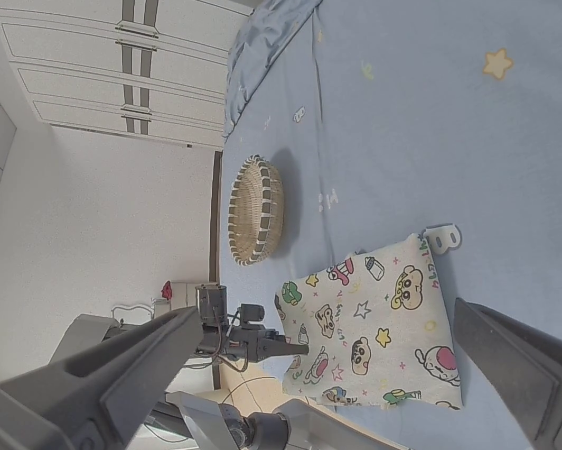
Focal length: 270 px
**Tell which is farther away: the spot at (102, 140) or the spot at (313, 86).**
the spot at (102, 140)

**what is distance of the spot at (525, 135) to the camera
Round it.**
about 18 centimetres

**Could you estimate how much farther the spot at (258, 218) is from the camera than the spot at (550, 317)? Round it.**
about 62 centimetres

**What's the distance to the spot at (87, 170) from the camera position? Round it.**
about 290 centimetres

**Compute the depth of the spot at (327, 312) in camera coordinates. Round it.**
about 40 centimetres

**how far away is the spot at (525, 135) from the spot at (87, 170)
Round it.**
about 374 centimetres

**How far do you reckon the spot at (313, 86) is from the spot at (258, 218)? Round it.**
about 39 centimetres

